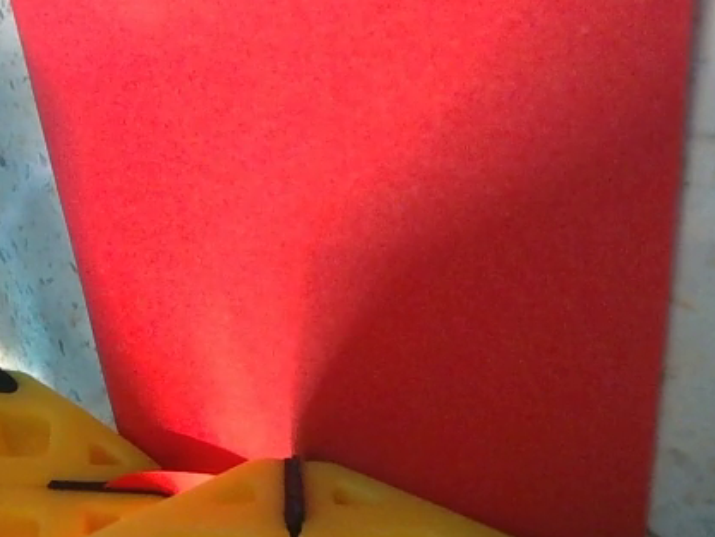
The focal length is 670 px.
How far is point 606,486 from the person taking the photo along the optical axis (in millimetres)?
64

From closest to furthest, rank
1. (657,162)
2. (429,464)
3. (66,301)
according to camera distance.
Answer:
1. (657,162)
2. (429,464)
3. (66,301)

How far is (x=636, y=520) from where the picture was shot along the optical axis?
6.3 cm

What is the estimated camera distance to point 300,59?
0.071 metres

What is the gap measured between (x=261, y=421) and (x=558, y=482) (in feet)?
0.146

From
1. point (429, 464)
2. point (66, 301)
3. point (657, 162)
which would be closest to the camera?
point (657, 162)

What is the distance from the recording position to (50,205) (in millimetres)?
125

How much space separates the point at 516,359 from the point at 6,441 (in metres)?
0.095

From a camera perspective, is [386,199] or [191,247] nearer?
[386,199]

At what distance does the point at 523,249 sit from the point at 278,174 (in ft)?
0.103

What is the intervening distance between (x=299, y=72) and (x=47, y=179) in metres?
0.073

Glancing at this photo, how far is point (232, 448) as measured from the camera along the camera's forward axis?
0.342 ft

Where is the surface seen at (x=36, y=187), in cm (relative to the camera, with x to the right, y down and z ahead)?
(-6.4, -1.6, 12.7)

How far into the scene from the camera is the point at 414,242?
0.069 m

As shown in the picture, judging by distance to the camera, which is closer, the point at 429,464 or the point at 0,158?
the point at 429,464

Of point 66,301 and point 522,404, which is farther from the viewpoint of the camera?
point 66,301

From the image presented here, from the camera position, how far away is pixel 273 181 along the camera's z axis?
0.262 ft

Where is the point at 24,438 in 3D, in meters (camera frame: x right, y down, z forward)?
(-0.060, 0.031, 0.117)

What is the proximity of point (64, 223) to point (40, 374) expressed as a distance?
2.04 inches

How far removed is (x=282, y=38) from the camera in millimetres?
72

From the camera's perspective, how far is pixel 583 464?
0.211 ft

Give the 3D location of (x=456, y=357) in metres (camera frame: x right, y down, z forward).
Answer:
(0.010, 0.009, 0.070)
